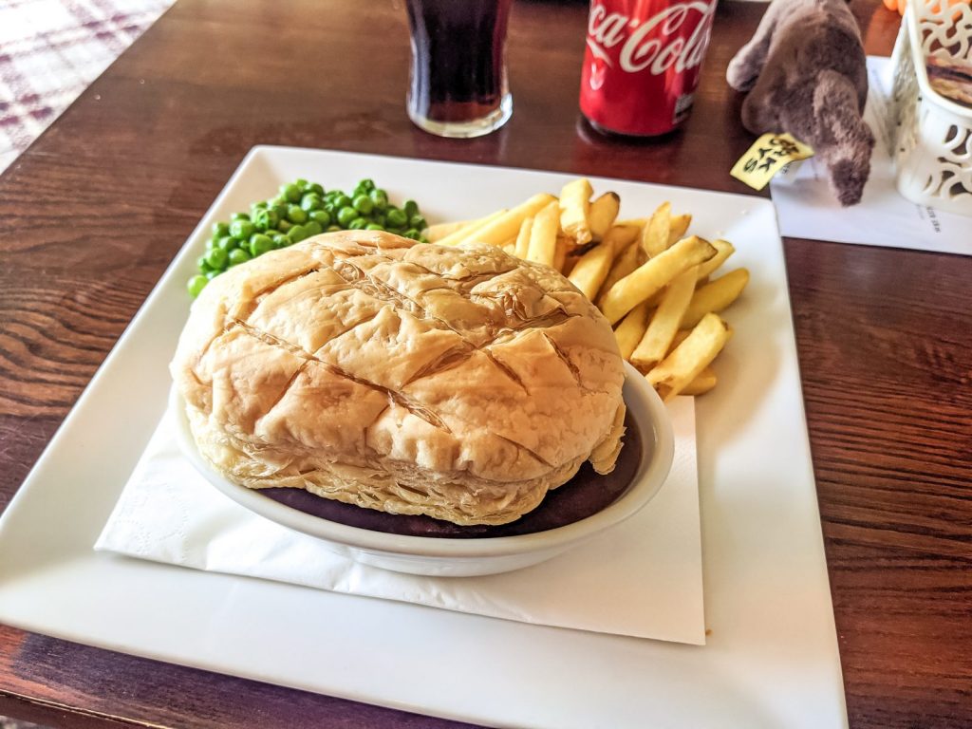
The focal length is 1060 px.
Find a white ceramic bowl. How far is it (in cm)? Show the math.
Location: (464, 551)
Endpoints: (208, 480), (659, 488)
Size in pixels = √((659 - 208)² + (488 - 480)²) = 451 px
Actual size ≈ 15.4 cm
Distance from the camera = focal length × actual size / size in pixels = 1060 × 15.4 / 451 = 36.2 cm
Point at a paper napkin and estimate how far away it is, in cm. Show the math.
Location: (547, 592)
Endpoints: (109, 524), (697, 577)
Size in pixels = √((697 - 109)² + (577 - 524)²) = 590 px
Actual size ≈ 21.8 cm
Distance from the camera = focal length × actual size / size in pixels = 1060 × 21.8 / 590 = 39.2 cm
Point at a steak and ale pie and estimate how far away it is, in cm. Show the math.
Location: (401, 375)
Endpoints: (175, 356), (622, 402)
Size in pixels = √((622 - 175)² + (402 - 356)²) = 449 px
Actual size ≈ 14.8 cm
Distance from the camera = focal length × actual size / size in pixels = 1060 × 14.8 / 449 = 34.9 cm
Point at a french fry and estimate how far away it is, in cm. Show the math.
Location: (654, 276)
Endpoints: (602, 311), (706, 241)
Size in pixels = √((706 - 602)² + (311 - 241)²) = 125 px
Actual size ≈ 5.5 cm
Distance from the camera = focal length × actual size / size in pixels = 1060 × 5.5 / 125 = 46.6 cm
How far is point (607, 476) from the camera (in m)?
0.382
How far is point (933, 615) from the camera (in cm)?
38.6
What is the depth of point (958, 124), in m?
0.545
